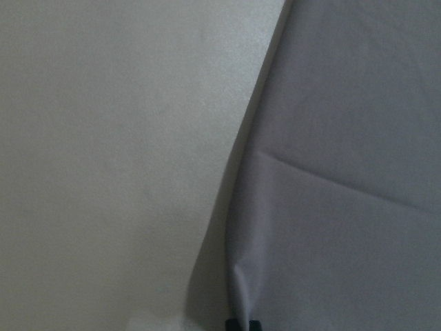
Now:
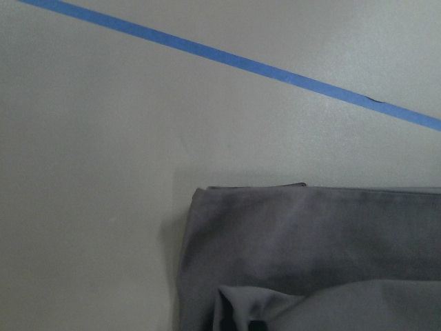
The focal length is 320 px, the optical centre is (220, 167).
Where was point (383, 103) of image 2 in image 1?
out of view
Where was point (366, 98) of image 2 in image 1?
out of view
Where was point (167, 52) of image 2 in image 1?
out of view
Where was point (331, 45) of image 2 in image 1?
out of view
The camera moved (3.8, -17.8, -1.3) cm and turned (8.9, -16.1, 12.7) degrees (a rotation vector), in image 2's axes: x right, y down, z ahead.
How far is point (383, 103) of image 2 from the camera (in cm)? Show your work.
Match in image 1: out of view, so can't triangulate
Depth by eye ~ 25.8 cm
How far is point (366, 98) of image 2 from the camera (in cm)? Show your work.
Match in image 1: out of view, so can't triangulate
Depth by eye ~ 25.7 cm
